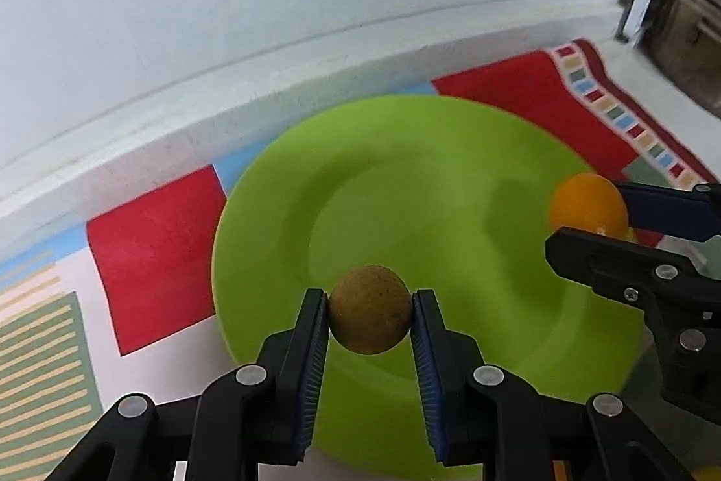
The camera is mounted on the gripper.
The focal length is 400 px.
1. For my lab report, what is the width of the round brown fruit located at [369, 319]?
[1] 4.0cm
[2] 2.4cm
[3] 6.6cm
[2] 2.4cm
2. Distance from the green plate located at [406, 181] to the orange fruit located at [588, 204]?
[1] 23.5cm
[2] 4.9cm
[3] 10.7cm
[3] 10.7cm
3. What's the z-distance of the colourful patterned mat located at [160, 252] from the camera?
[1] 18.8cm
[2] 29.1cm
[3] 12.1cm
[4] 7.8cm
[1] 18.8cm
